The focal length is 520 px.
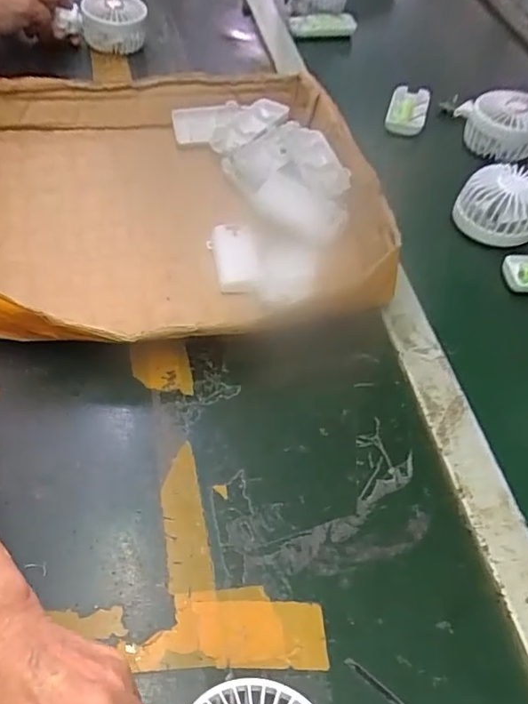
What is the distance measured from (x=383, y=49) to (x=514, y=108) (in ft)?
1.157

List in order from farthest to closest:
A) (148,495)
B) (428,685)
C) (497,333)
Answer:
(497,333)
(148,495)
(428,685)

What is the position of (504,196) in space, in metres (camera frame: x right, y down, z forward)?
(0.229, -0.129, 0.633)

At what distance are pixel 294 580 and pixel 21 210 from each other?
1.503ft

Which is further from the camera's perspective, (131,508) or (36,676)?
(131,508)

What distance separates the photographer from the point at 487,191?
0.639 m

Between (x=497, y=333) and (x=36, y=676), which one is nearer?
(x=36, y=676)

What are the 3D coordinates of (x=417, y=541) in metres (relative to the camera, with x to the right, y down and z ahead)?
(0.111, 0.150, 0.387)

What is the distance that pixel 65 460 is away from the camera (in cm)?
38.1

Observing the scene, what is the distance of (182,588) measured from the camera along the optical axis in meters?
0.327

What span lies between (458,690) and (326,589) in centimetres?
10.1

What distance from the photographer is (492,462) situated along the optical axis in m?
0.443

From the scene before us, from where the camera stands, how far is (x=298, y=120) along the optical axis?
70.7 cm

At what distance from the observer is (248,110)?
0.703 m

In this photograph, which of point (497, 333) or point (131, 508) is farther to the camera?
point (497, 333)

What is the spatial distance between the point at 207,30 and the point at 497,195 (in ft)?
1.649

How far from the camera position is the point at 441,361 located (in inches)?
19.93

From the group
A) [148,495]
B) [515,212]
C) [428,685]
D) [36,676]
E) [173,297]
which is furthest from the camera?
[515,212]

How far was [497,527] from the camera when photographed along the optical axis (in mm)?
397

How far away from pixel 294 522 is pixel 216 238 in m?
0.310

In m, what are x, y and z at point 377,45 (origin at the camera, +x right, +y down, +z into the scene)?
(0.154, -0.430, 1.015)

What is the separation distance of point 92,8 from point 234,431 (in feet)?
2.179

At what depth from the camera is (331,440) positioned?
1.436 ft
